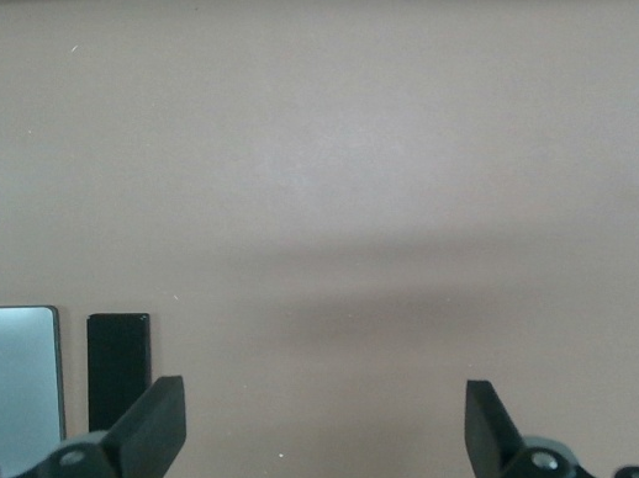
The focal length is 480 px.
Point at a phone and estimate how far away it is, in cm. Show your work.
Location: (116, 366)
Endpoints: (88, 372), (151, 370)
Apparent size = √((151 − 88)² + (372 − 370)²) = 63 px
Actual size ≈ 7.6 cm
Distance = focal length × actual size ÷ apparent size = 480 × 7.6 ÷ 63 = 57.9 cm
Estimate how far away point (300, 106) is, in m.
0.565
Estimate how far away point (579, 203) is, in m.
0.577
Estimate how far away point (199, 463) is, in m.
0.583
